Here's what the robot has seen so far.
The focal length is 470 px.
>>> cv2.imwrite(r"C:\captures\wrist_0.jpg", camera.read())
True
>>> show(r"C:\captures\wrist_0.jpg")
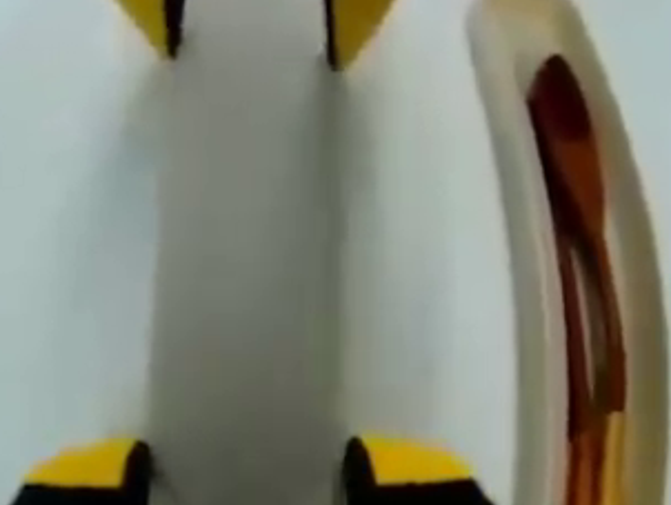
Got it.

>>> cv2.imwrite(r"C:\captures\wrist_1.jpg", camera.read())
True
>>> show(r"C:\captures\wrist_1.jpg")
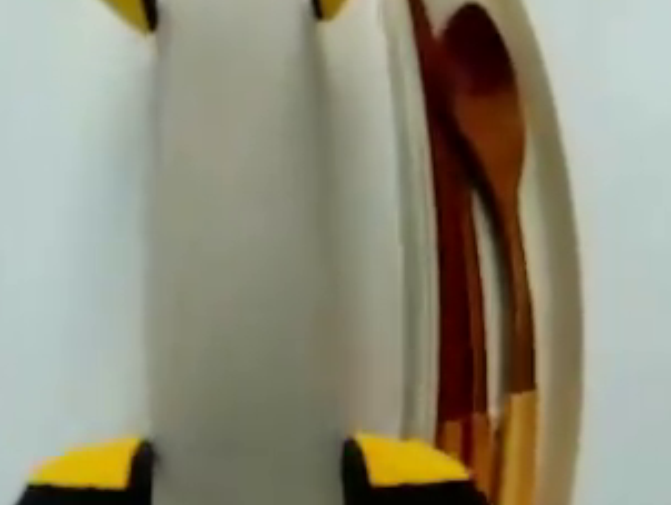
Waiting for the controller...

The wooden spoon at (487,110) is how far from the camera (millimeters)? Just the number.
150

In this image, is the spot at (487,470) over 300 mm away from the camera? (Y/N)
N

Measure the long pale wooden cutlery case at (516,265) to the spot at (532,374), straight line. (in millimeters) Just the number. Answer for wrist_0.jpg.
37

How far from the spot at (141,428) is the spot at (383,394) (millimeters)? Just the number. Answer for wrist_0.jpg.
71

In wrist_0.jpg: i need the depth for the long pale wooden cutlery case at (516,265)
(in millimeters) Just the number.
151

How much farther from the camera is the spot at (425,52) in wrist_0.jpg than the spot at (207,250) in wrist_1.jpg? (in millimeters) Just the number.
46

